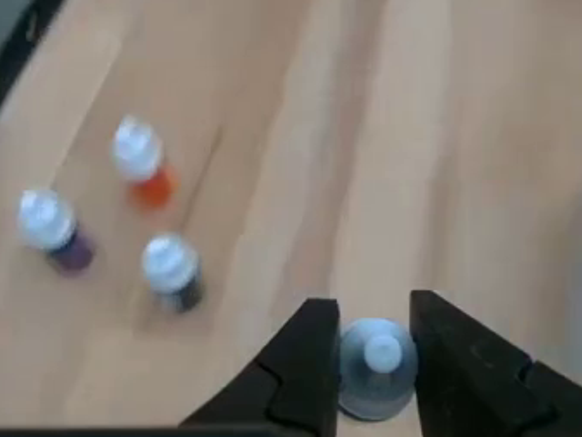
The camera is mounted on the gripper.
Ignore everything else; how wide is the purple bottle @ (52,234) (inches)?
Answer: Probably around 0.8 inches.
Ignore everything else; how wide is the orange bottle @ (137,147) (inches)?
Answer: Probably around 0.7 inches.
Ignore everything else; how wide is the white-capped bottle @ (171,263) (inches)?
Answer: Probably around 0.8 inches.
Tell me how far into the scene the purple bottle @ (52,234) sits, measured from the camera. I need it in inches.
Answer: About 8.7 inches from the camera.
